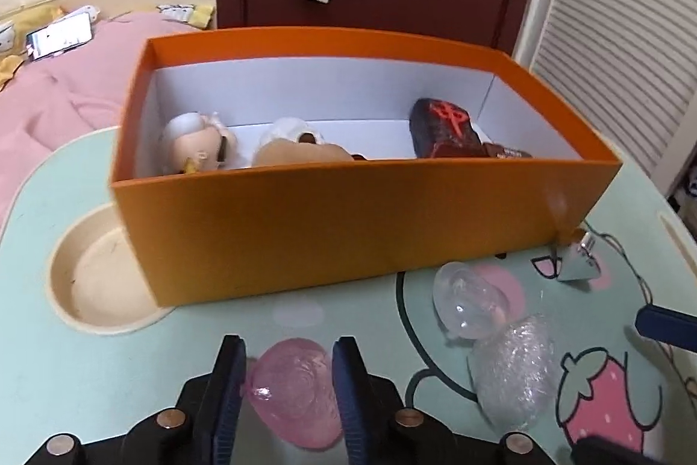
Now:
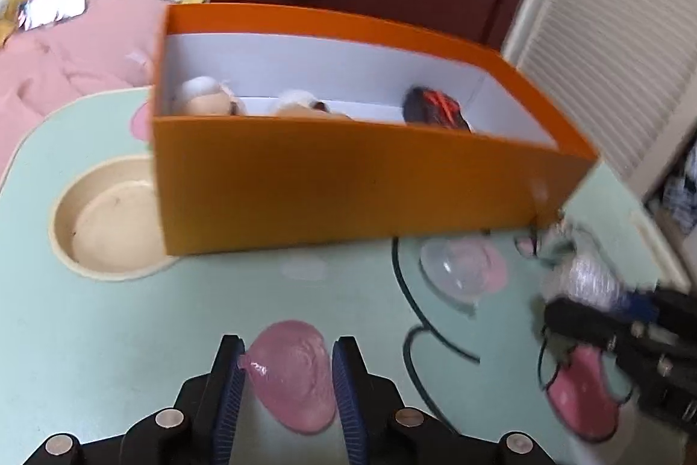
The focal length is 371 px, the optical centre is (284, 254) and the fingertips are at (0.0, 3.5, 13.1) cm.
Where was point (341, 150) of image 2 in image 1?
[327, 192]
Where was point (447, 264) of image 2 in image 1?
[457, 297]
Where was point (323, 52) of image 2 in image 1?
[319, 70]
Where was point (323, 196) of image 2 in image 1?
[318, 241]
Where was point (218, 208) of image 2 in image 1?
[204, 262]
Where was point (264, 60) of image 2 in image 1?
[257, 86]
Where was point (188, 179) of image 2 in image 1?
[168, 237]
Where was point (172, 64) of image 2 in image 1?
[157, 100]
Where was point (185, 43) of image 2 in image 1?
[169, 77]
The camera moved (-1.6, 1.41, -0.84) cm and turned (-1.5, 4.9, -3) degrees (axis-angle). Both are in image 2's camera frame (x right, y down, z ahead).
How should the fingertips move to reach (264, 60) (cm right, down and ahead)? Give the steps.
In image 1: (257, 86)
Lens distortion: noticeable, but triangulation still works here
Without the rotation = (257, 86) rotated by (1.5, -4.9, 3) degrees = (234, 71)
Shift in x = 234 - 264 = -30 px
Pixels from centre = 234 - 284 = -50 px
Depth = (focal length * move right - pixels from centre * move ahead) / shift = (371 * (-1.6) - (-50) * (-0.84)) / (-30) = (-593.6 - 42) / (-30) = -635.6 / (-30) = 21.2 cm
Right of the camera ~ -1.3 cm
Down from the camera ~ -12.2 cm
From the fingertips = (right, down, depth) - fingertips = (-1.3, -12.2, 21.2) - (0.0, 3.5, 13.1) = (-1.3, -15.7, 8.1) cm
Between the fingers? no
